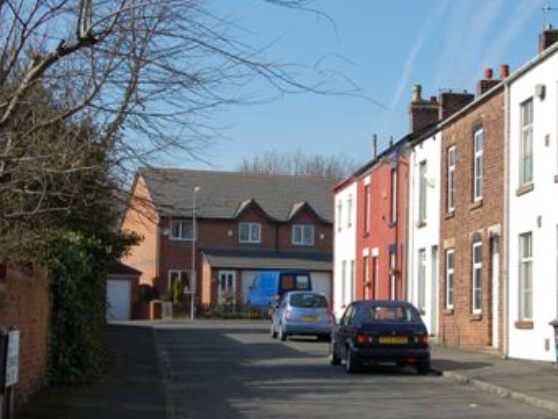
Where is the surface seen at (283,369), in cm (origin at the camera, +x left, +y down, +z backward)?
(-11, 345, -2272)

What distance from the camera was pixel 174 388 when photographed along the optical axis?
726 inches

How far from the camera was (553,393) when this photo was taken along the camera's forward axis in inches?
656

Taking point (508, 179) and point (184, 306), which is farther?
point (184, 306)

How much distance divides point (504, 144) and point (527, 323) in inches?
175

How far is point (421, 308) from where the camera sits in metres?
33.0

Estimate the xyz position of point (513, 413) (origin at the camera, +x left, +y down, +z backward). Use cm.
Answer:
(-341, 297, -1520)

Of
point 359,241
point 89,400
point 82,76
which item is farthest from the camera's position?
point 359,241

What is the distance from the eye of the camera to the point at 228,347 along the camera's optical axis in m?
30.4

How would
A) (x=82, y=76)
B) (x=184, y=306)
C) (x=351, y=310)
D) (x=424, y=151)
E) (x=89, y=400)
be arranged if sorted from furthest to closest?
(x=184, y=306) → (x=424, y=151) → (x=351, y=310) → (x=89, y=400) → (x=82, y=76)

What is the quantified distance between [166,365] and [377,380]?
5.04 metres

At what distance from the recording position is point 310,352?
28716mm

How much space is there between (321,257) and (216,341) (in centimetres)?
3478

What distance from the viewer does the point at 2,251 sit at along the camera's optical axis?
571 inches

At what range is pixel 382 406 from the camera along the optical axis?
52.4 feet

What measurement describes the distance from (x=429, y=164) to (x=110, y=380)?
54.5 ft

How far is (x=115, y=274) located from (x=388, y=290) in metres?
27.3

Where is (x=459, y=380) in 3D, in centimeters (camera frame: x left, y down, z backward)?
(-345, 328, -2001)

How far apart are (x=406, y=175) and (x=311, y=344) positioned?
22.0 ft

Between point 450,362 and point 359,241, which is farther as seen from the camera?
point 359,241

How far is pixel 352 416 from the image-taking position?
14.7 metres

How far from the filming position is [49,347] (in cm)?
1663

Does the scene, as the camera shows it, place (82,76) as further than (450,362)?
No
